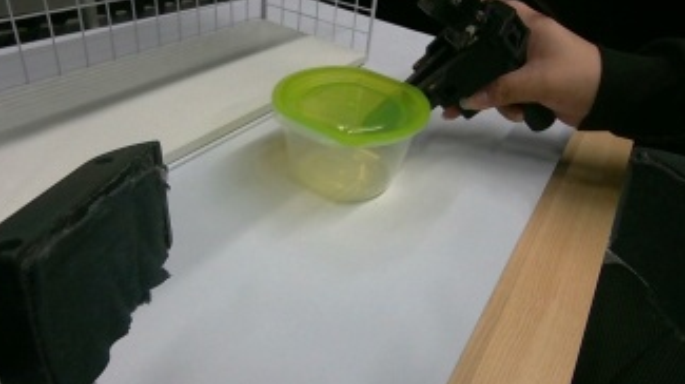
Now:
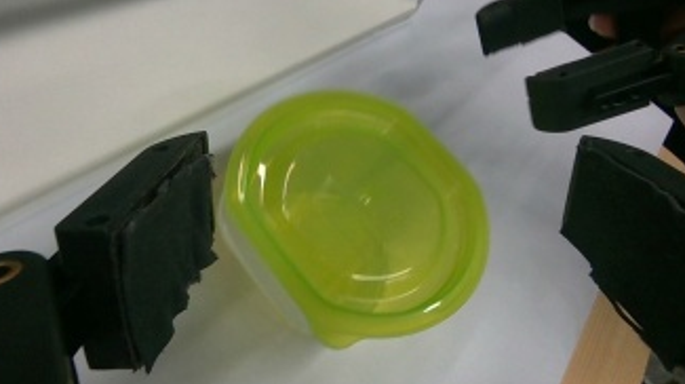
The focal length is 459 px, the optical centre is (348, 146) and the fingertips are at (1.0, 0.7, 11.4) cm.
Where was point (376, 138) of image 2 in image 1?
[350, 84]
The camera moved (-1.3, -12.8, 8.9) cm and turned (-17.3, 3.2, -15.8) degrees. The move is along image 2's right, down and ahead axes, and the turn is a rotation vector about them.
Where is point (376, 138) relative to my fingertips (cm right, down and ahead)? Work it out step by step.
Match in image 1: (350, 84)
Lens distortion: small
With the camera's turn undone = (350, 84) rotated by (17.3, -3.2, 15.8) degrees = (362, -67)
Disparity in y = -67 − 138 = -205 px
Pixels from centre = -67 − 146 = -213 px
Depth = (focal length × move down − pixels from centre × move ahead) / disparity = (459 × (-12.8) − (-213) × 8.9) / (-205) = (-5875.2 − (-1895.7)) / (-205) = -3979.5 / (-205) = 19.4 cm
Right of the camera = (x − centre x) × depth / focal length = (376 − 348) × 19.4 / 459 = 1.2 cm
Down from the camera = (y − centre y) × depth / focal length = (138 − 146) × 19.4 / 459 = -0.3 cm
From the fingertips = (right, down, depth) − fingertips = (1.2, -0.3, 19.4) − (1.0, 0.7, 11.4) = (0.2, -1.0, 8.0) cm
Between the fingers? no
